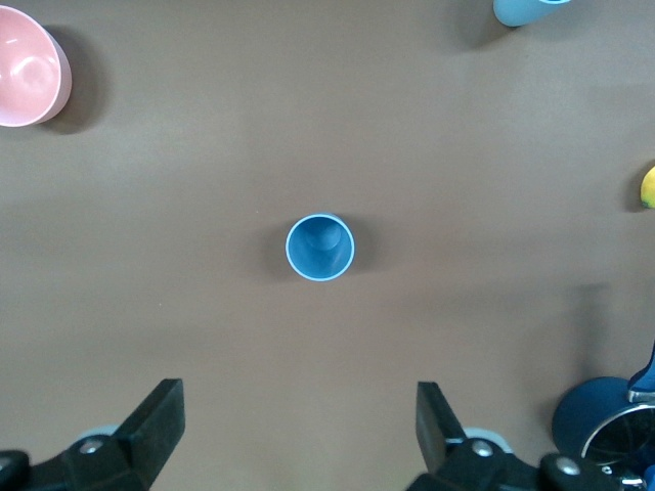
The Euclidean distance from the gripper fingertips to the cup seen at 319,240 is 39.8 cm.
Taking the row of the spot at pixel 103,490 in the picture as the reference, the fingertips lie above it.
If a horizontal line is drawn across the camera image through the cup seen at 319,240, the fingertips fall below it.
